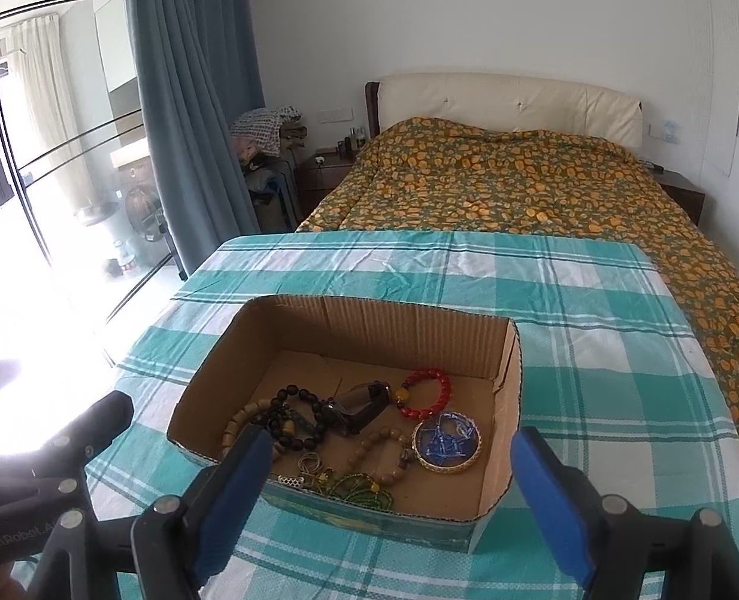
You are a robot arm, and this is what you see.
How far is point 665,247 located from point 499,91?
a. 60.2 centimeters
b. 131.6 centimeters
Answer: b
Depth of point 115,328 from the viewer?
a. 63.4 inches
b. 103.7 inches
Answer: a
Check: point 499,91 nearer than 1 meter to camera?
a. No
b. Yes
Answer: a
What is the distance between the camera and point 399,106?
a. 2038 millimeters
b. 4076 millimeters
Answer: a
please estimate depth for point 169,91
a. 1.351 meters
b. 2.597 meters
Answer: a
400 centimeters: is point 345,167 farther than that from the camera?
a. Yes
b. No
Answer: b
